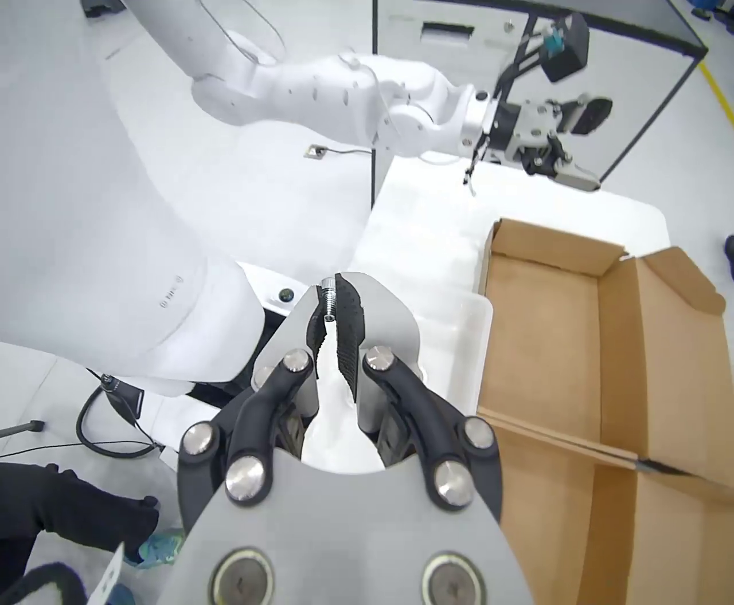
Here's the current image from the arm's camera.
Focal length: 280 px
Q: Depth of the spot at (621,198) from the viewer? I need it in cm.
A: That's 55.6 cm.
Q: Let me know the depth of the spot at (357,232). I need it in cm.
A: 144.7 cm or so.
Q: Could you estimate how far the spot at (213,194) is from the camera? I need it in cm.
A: It's 164.0 cm away.
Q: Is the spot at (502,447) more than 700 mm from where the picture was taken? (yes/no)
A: No.
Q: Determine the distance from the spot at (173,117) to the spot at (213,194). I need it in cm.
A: My estimate is 100.1 cm.
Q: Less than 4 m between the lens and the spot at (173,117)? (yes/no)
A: Yes.
